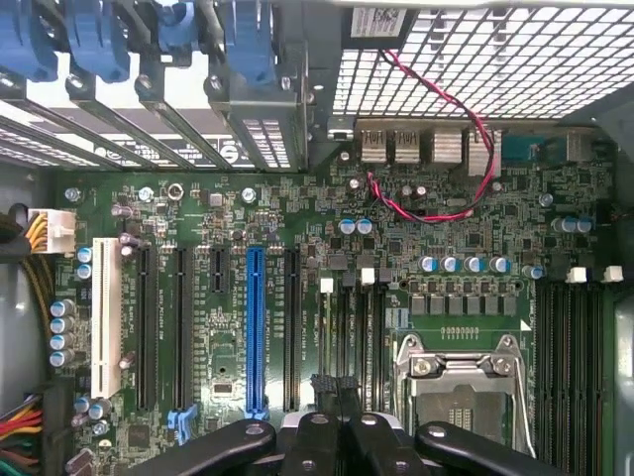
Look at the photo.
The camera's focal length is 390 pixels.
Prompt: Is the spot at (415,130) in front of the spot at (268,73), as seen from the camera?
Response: no

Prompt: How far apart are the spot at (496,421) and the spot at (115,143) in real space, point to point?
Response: roughly 24.4 cm

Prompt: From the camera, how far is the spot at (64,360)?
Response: roughly 21.2 cm

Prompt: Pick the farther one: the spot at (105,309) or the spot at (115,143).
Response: the spot at (105,309)

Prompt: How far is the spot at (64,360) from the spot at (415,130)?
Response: roughly 22.6 cm

